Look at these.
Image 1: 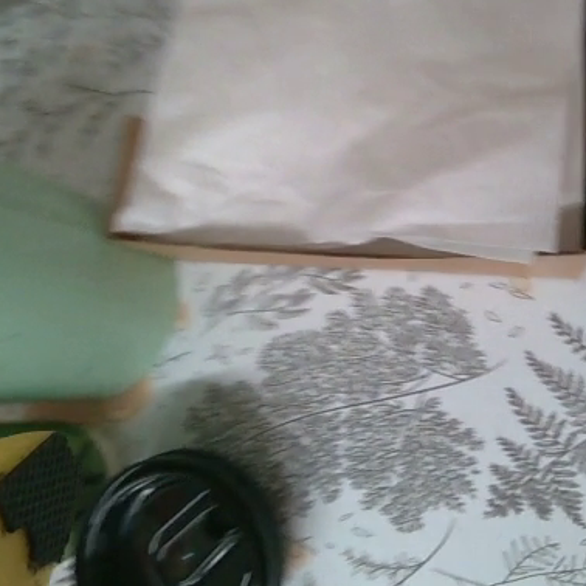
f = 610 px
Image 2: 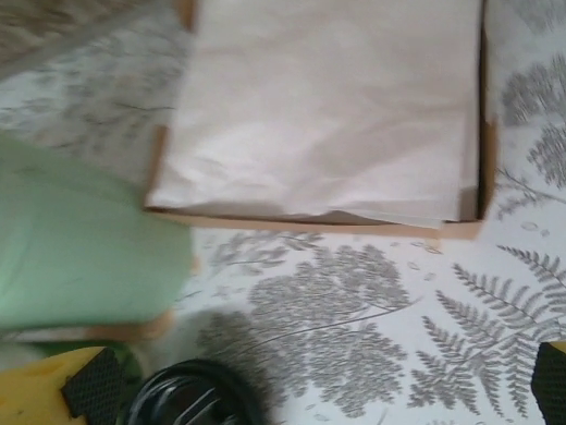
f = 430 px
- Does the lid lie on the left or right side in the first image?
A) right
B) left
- B
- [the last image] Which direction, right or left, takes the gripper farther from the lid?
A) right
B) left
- A
